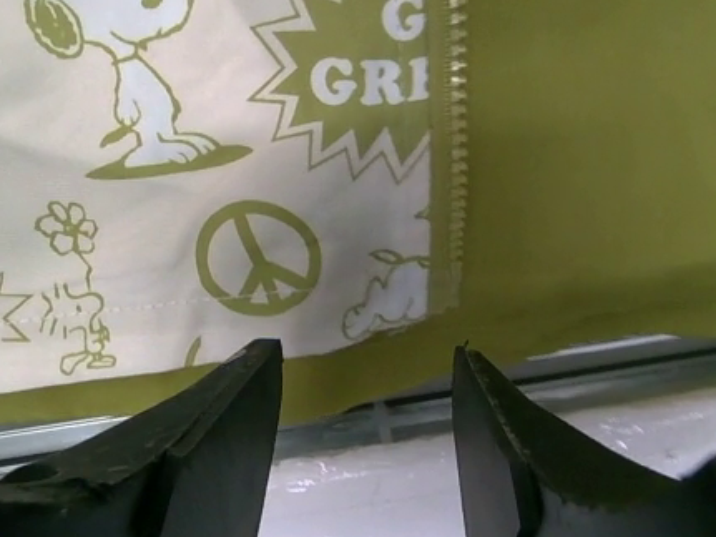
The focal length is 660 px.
Of the two ends of the x-interval covering the metal rail at (605, 371) and the zipper tape at (447, 97), which, right or left, is set by the zipper tape at (447, 97)?
left

If tape were laid horizontally from the left edge of the picture, which would it reach using less tape, the metal rail at (605, 371) or the zipper tape at (447, 97)?
the zipper tape

